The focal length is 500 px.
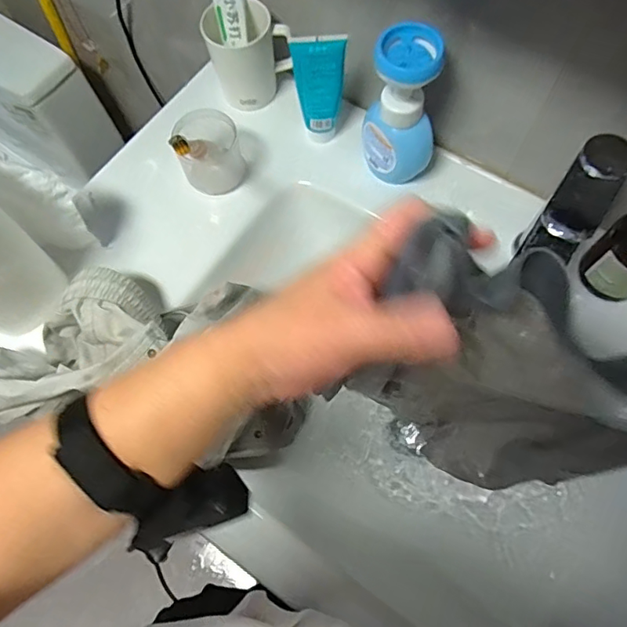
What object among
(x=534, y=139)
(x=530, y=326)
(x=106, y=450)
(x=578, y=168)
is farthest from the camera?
(x=534, y=139)

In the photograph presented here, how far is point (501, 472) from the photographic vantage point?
0.428 meters

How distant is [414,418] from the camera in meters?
0.502

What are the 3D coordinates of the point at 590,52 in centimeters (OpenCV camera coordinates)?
(27.2, -25.6, 49.3)

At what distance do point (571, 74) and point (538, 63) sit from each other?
0.119 ft

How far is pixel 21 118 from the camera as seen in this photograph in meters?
1.021

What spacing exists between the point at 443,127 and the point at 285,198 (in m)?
0.210

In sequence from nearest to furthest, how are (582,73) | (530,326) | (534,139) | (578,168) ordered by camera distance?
(530,326) → (578,168) → (582,73) → (534,139)

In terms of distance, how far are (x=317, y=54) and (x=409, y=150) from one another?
14.2 centimetres

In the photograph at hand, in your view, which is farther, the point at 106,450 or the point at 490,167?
the point at 490,167

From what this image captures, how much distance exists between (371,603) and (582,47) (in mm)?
572

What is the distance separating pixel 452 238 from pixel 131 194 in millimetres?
495

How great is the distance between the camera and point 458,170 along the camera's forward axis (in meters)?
0.665

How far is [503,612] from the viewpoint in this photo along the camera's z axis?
1.739ft

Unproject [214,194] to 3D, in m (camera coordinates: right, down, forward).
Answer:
(-0.123, -0.148, 0.624)

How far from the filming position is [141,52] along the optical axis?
3.168ft

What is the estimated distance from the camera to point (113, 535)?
28.1 centimetres

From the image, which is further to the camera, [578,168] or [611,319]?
[611,319]

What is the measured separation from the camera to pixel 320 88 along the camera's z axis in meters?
0.572

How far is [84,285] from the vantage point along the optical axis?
1.632 ft

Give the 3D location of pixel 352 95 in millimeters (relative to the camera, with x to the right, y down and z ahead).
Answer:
(49, -277, 638)

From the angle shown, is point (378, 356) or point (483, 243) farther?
point (483, 243)

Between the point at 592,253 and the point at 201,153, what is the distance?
433 millimetres
